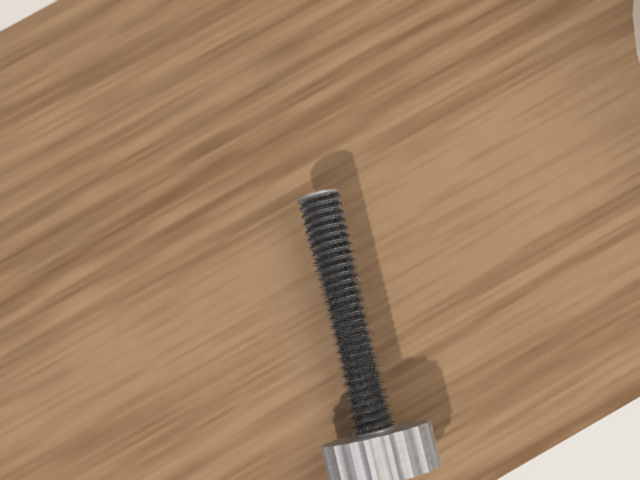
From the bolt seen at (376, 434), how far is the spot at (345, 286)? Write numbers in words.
five centimetres
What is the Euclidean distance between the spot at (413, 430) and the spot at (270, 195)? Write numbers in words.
ten centimetres
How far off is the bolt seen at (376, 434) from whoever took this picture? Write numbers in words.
thirty-eight centimetres
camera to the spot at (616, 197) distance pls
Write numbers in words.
forty-two centimetres
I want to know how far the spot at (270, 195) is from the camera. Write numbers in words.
forty-two centimetres
